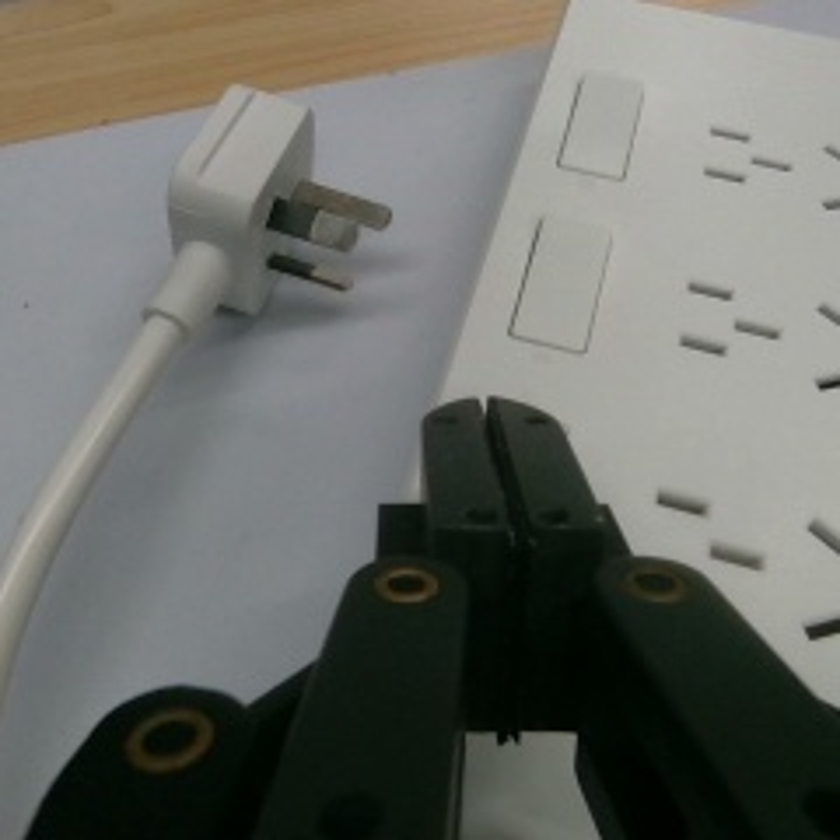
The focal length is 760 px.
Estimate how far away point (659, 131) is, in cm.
16.1
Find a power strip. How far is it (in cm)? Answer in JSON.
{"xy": [708, 313], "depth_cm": 13.8}
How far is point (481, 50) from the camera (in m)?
0.247
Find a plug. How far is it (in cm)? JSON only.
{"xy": [250, 204], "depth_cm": 13.8}
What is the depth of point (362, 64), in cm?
24.2
